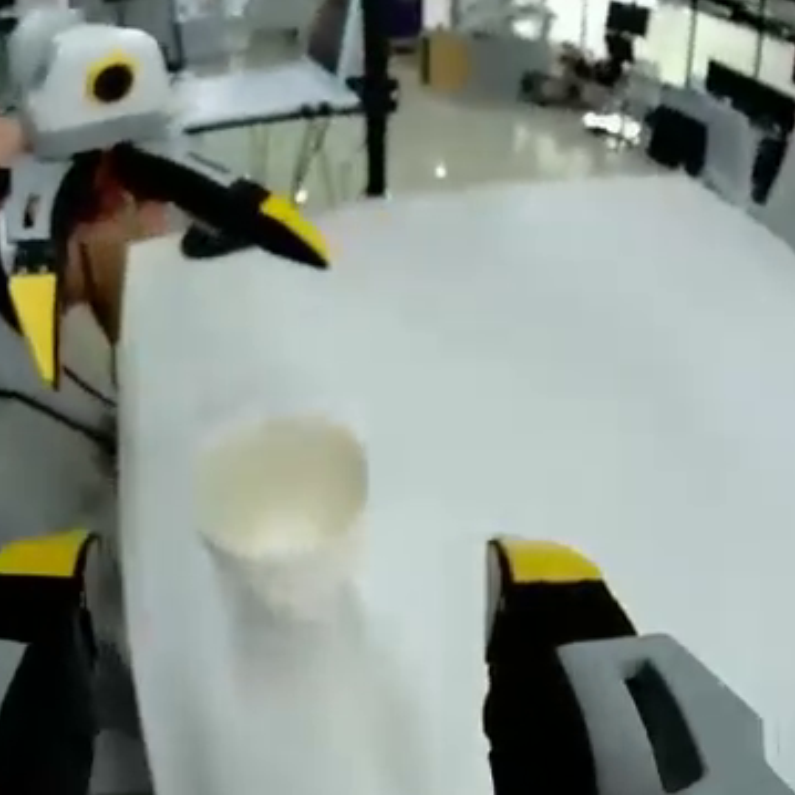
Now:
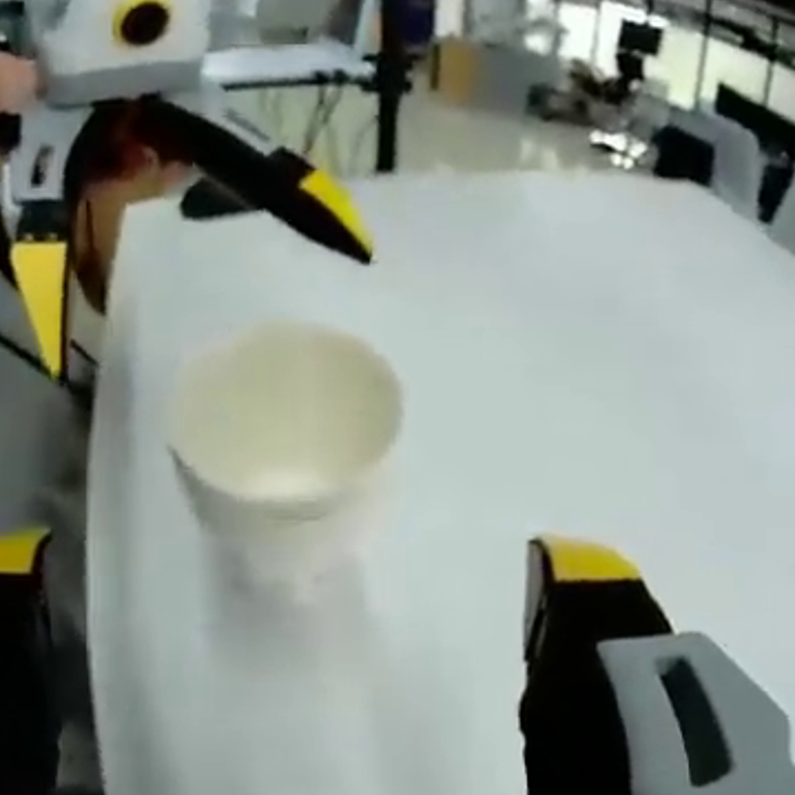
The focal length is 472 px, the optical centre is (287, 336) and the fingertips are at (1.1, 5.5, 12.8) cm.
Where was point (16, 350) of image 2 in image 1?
[44, 409]
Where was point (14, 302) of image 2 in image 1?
[22, 347]
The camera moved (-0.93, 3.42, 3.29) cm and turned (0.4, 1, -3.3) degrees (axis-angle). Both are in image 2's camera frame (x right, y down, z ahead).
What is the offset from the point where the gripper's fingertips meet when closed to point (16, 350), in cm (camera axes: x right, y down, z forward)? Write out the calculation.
Same point in image 1: (44, 409)
Lens distortion: too large to triangulate
Depth ~ 26.3 cm
Right of the camera ~ -17.2 cm
Down from the camera ~ 0.9 cm
From the fingertips = (right, down, depth) - fingertips = (-17.2, 0.9, 26.3) - (1.1, 5.5, 12.8) = (-18.3, -4.6, 13.5) cm
If I closed now, would that point be between the fingertips? no
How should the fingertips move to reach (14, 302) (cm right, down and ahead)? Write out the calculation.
Same point in image 1: (22, 347)
Lens distortion: too large to triangulate
Depth ~ 27.1 cm
Right of the camera ~ -17.9 cm
Down from the camera ~ -2.2 cm
From the fingertips = (right, down, depth) - fingertips = (-17.9, -2.2, 27.1) - (1.1, 5.5, 12.8) = (-19.0, -7.7, 14.3) cm
If I closed now, would that point be between the fingertips? no
